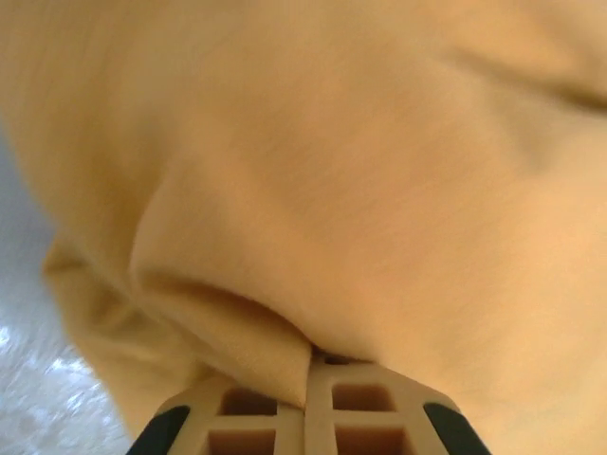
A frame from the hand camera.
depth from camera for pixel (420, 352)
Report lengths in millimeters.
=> ~103 millimeters.
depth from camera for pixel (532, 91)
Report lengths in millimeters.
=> ~113 millimeters.
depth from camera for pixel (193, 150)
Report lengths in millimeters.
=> ~80 millimeters.
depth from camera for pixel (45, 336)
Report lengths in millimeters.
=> ~106 millimeters.
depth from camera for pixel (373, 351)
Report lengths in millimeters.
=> ~92 millimeters.
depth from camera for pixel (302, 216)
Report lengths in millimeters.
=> ~88 millimeters.
